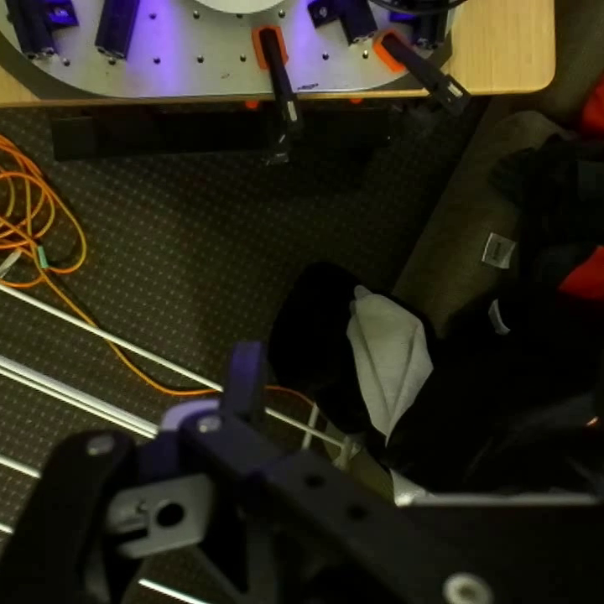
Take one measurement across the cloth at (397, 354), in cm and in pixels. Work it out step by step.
Actual size ≈ 9.4 cm
Edges: (356, 365), (426, 348)
Size in pixels = √((426 - 356)² + (365 - 348)²) = 72 px
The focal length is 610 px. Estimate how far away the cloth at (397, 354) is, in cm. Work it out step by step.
Distance from the camera = focal length × actual size / size in pixels = 610 × 9.4 / 72 = 79.6 cm
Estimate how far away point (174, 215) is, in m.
1.295
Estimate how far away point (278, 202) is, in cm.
132.8
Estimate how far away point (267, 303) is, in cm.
134.4
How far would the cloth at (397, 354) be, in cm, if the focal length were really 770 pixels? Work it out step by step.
Distance from the camera = focal length × actual size / size in pixels = 770 × 9.4 / 72 = 100.5 cm
